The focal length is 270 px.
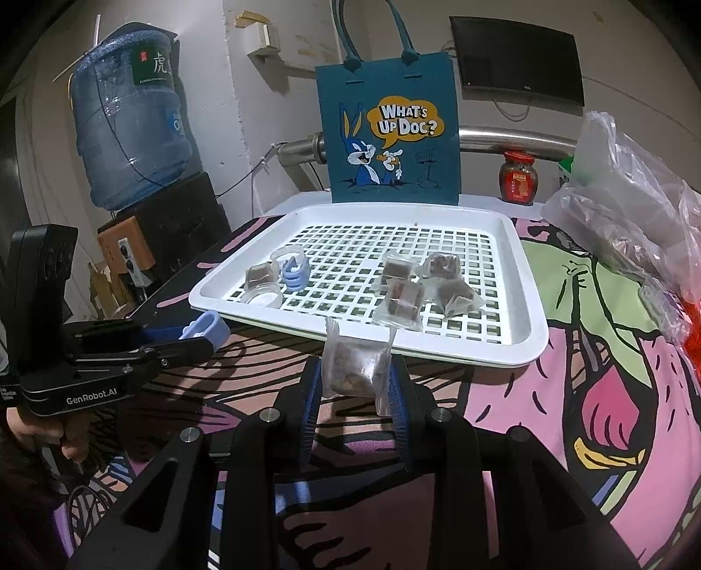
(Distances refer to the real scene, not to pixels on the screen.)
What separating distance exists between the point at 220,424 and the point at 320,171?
79.4 centimetres

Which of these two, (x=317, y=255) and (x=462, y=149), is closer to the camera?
(x=317, y=255)

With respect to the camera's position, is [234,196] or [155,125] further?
[234,196]

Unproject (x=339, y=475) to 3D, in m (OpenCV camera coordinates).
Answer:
(-0.007, 0.102, 0.128)

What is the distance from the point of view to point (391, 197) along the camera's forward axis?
0.50m

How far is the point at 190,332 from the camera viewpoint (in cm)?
17.9

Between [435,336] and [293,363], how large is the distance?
0.365 feet

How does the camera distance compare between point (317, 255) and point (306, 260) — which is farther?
point (317, 255)

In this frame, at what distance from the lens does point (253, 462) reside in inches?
2.23

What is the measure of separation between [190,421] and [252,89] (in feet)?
2.13

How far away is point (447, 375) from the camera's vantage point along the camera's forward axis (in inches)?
6.87

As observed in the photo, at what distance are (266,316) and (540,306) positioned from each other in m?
0.21

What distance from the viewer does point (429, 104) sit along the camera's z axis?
0.38 metres

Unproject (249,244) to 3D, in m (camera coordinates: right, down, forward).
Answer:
(-0.133, -0.064, 0.324)

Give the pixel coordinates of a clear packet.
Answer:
(356, 366)

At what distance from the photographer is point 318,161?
58.7 centimetres

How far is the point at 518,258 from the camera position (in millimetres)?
216

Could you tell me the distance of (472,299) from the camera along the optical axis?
7.69 inches
